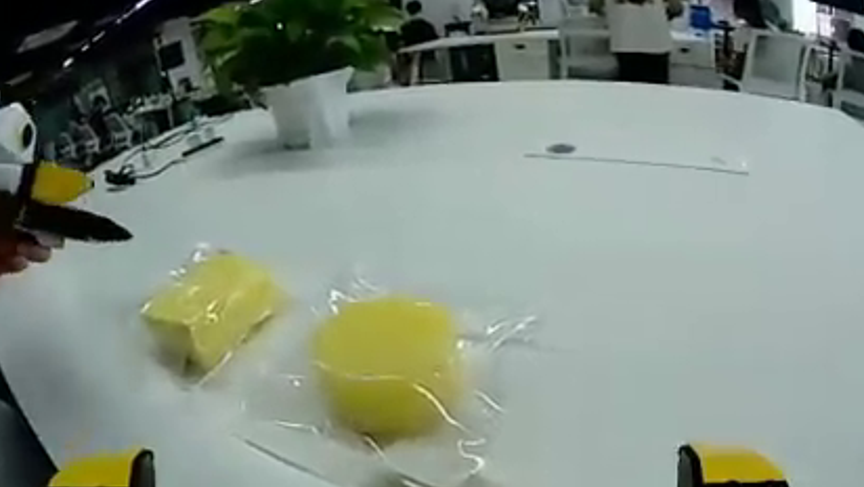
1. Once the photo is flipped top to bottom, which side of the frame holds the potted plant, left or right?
Left.
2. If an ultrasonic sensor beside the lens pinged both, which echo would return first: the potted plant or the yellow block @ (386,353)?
The yellow block.
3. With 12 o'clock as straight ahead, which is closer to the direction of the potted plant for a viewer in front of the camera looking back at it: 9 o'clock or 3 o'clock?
3 o'clock.
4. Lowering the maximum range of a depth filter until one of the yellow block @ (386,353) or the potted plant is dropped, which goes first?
The potted plant.
